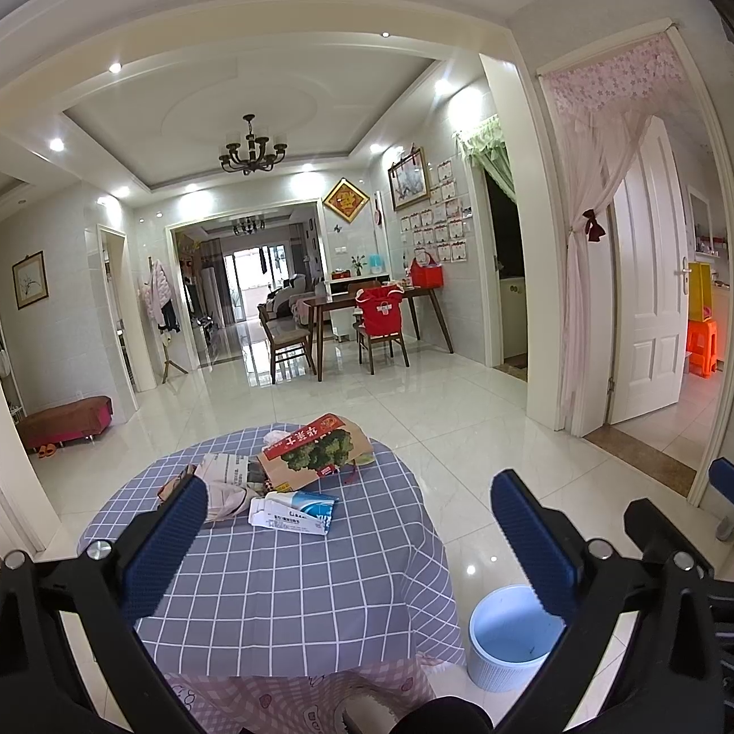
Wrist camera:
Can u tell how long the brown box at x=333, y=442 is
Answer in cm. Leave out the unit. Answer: 16.6
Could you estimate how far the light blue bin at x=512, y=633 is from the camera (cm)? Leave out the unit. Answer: 66.6
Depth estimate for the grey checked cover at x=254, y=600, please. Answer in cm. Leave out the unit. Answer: 31.3
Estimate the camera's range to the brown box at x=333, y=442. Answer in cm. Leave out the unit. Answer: 54.5
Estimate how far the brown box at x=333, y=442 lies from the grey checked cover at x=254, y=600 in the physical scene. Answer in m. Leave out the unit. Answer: 0.283
